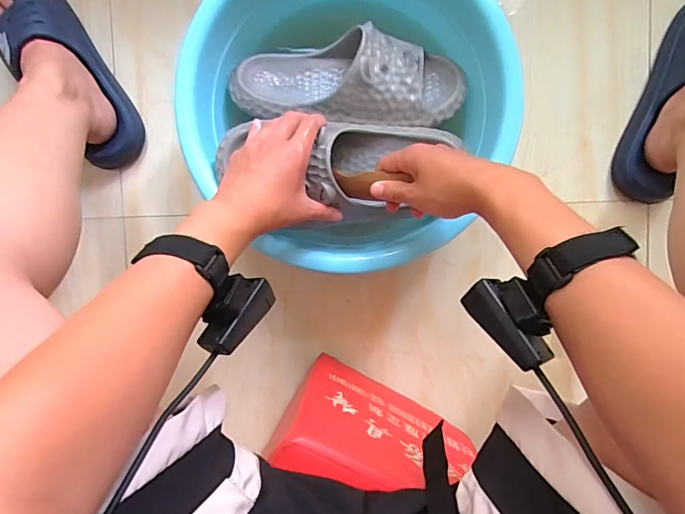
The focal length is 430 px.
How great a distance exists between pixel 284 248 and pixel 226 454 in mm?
230

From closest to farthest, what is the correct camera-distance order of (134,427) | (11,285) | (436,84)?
(134,427) → (11,285) → (436,84)

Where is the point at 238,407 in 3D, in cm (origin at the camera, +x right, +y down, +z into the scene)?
(-15.9, 23.0, 65.6)

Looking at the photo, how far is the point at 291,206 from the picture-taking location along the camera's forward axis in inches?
16.34

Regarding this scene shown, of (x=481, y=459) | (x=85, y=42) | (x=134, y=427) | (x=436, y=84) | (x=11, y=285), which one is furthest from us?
(x=85, y=42)

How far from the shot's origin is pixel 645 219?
25.52 inches

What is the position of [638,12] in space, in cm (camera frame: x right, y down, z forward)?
(43.5, -35.9, 63.1)

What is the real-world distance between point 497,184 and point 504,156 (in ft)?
0.63

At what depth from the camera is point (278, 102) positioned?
0.54 meters

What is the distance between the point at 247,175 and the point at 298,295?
283 mm

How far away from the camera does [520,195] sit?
31.7cm

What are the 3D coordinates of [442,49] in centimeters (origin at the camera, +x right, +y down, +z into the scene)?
(13.1, -27.0, 55.8)

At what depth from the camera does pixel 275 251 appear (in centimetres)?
49.9

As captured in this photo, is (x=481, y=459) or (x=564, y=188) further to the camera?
(x=564, y=188)

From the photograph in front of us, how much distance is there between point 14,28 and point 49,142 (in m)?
0.30

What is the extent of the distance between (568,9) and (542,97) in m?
0.13

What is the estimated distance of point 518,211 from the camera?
307mm

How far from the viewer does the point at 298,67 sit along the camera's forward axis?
0.56 meters

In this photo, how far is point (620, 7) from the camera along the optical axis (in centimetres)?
63.3

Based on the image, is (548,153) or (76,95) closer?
(76,95)

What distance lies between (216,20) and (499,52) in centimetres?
33.1

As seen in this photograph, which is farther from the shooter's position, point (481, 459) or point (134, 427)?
point (481, 459)

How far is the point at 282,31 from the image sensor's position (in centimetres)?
58.3
